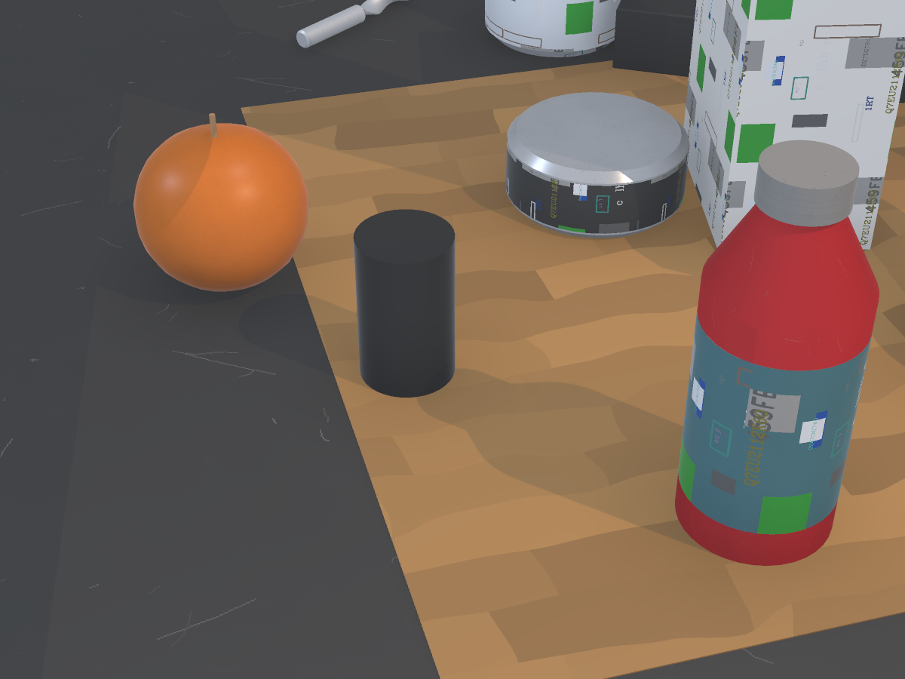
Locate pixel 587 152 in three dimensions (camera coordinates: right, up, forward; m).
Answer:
(0.062, 0.085, 0.675)

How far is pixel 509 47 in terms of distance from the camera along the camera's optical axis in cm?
84.4

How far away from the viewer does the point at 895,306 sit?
2.091ft

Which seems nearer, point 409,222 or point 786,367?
point 786,367

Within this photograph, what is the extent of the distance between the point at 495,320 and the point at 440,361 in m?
0.054

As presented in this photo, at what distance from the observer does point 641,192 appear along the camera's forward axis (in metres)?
0.667

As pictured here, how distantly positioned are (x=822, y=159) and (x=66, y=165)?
1.370 feet

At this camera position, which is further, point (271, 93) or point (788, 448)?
point (271, 93)

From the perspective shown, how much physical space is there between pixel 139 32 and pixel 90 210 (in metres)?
0.197

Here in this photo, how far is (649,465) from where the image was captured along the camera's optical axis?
555mm

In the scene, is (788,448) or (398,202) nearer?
(788,448)

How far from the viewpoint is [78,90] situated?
2.632ft

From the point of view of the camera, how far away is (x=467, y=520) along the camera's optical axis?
531 mm

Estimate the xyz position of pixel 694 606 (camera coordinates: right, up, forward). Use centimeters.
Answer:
(8.1, -8.9, 49.7)

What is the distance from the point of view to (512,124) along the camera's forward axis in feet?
2.304

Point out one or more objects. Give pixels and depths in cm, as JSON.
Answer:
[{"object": "bottle", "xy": [777, 363], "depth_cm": 46.2}]

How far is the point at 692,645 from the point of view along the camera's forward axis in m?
0.483

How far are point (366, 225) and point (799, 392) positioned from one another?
186mm
